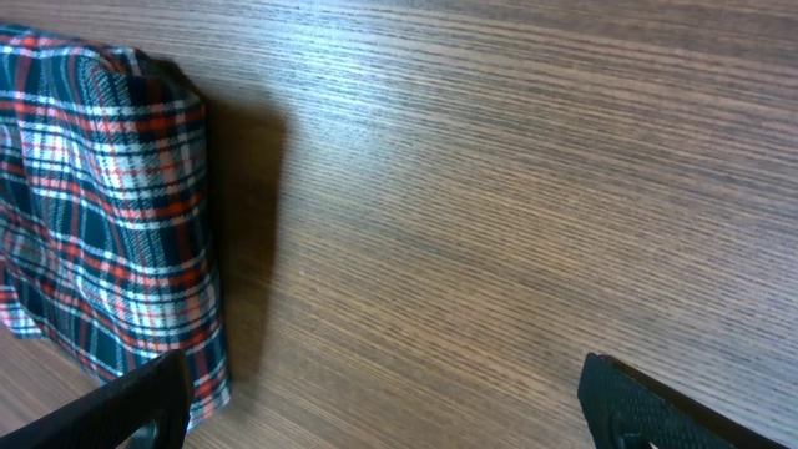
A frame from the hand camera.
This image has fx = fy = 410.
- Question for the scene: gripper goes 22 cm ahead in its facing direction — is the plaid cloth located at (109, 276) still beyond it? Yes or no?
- no
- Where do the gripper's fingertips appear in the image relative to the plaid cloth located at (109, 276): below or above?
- below
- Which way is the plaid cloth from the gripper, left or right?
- left
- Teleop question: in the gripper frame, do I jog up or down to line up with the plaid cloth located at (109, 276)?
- down
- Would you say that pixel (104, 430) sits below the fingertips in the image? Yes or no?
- yes
